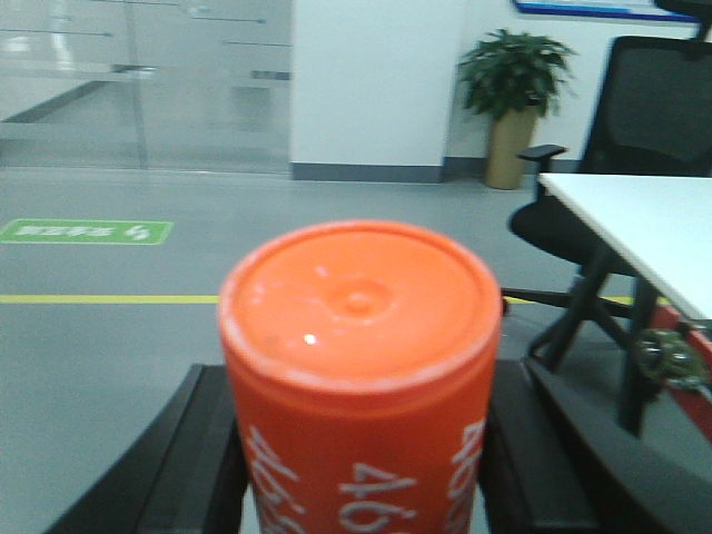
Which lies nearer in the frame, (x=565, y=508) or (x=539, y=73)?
(x=565, y=508)

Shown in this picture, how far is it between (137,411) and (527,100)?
8.930 ft

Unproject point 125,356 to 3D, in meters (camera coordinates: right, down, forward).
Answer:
(-0.737, 0.344, 1.770)

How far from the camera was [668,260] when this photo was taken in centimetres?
103.3

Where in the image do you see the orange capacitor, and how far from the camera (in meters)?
(362, 379), 0.073 meters

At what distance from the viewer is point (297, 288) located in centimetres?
8.7

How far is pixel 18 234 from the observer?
8.237 feet

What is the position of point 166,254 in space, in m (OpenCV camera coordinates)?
(-0.833, 0.024, 2.428)

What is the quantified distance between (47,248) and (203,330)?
0.98m

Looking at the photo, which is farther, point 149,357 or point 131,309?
point 131,309

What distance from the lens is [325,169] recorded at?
3.45m

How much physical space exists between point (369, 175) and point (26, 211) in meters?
1.89

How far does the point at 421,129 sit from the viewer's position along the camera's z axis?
135.01 inches

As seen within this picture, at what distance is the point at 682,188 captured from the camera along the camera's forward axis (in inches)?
57.32

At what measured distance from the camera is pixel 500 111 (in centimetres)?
334.1

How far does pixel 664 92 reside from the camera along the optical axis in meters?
1.89

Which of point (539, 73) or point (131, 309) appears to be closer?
point (131, 309)

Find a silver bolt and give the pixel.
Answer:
(673, 356)

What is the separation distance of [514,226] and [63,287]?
1681 mm
